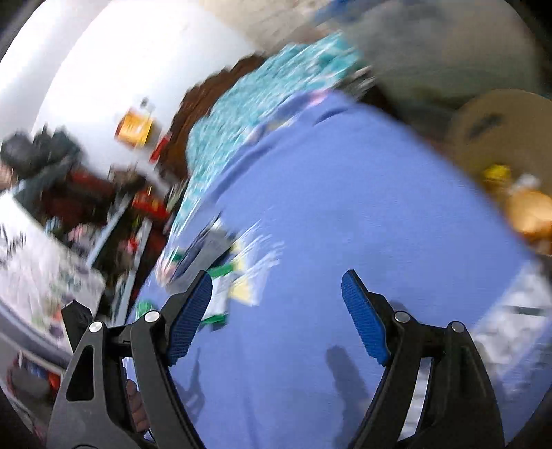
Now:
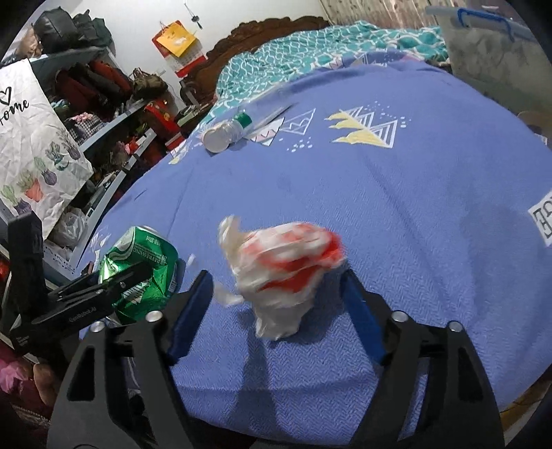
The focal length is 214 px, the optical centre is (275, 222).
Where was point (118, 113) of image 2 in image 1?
[110, 215]
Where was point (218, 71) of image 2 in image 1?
[184, 146]
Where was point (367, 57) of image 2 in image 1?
[279, 114]
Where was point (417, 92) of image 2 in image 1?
[308, 173]
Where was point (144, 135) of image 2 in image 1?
[141, 227]
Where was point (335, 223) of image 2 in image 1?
[217, 381]
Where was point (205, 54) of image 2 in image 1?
[167, 132]
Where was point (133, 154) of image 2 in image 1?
[136, 253]
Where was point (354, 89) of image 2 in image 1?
[260, 182]
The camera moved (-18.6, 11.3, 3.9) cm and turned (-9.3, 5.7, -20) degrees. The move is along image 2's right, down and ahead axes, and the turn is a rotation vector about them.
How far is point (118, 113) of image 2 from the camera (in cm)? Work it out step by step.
Match in image 1: (110, 215)
Lens distortion: too large to triangulate
Estimated depth ≈ 136.4 cm
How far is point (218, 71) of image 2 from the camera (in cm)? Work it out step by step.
Match in image 1: (184, 146)
Lens distortion: too large to triangulate
Estimated depth ≈ 178.4 cm
